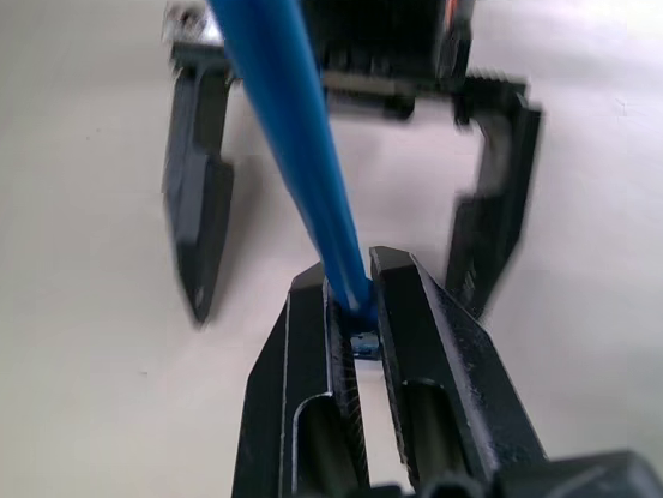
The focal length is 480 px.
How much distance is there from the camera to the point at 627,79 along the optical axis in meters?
0.164

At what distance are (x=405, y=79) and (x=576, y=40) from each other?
86 mm

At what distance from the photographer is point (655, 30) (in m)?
0.170

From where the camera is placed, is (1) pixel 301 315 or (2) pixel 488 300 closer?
(1) pixel 301 315

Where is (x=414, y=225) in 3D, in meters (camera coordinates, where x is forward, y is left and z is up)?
(0.147, -0.025, 0.007)

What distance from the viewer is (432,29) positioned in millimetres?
114

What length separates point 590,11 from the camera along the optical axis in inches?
6.66

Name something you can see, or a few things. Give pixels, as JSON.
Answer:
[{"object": "blue cable", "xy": [285, 131]}]

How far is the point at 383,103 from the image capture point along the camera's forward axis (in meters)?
0.133

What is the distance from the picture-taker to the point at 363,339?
0.086 meters

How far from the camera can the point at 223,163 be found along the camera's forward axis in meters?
0.137

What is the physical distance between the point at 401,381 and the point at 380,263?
2.7cm

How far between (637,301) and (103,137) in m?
0.184

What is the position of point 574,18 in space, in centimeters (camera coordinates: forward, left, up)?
(16.7, -8.5, 8.1)

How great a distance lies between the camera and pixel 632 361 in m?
0.145

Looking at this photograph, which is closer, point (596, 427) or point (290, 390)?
point (290, 390)

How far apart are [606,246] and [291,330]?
12.0cm
